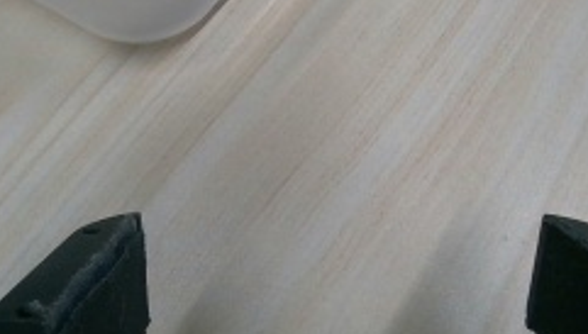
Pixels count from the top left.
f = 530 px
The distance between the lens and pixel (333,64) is 15 cm.
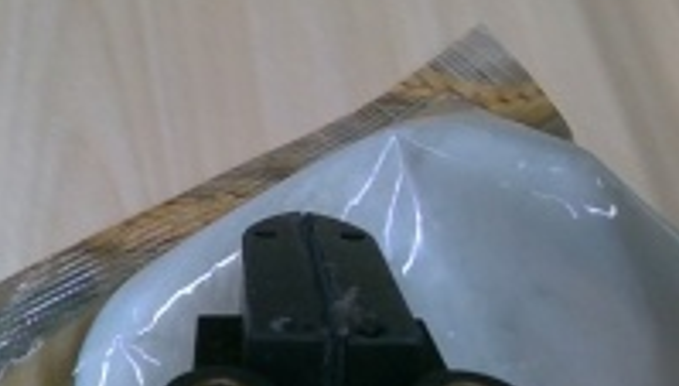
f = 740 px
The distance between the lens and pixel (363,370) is 8 cm.
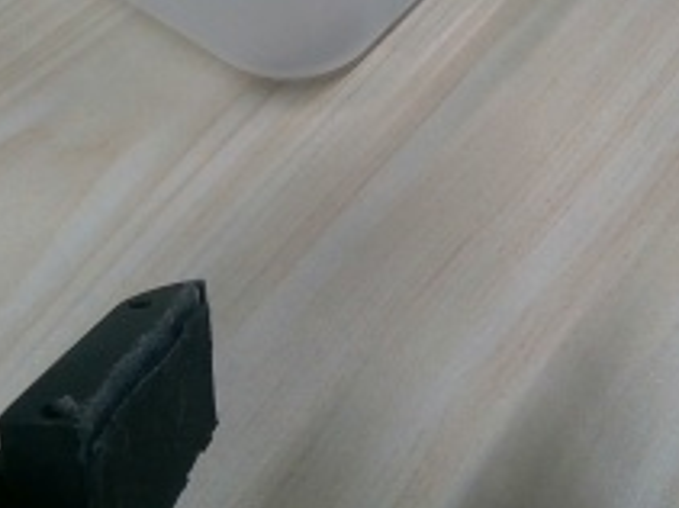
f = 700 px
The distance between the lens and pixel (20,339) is 14 cm.
